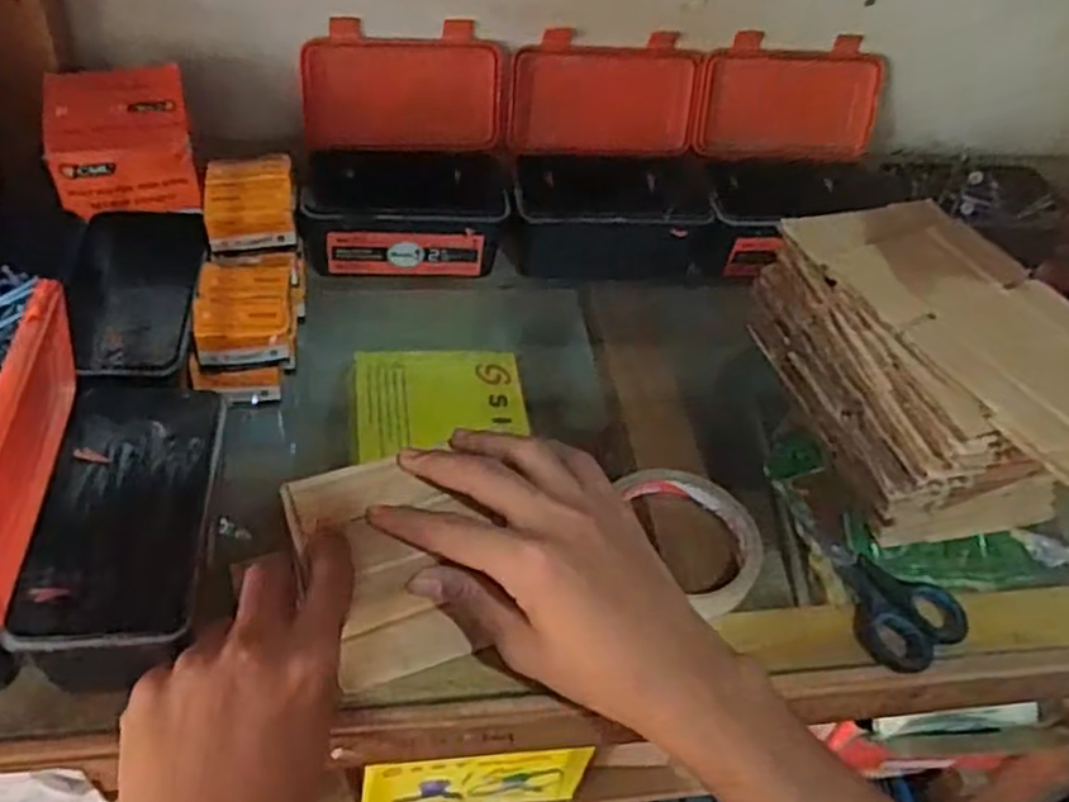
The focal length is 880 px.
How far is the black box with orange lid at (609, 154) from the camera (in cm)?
65.5
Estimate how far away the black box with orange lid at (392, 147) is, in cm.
63.0
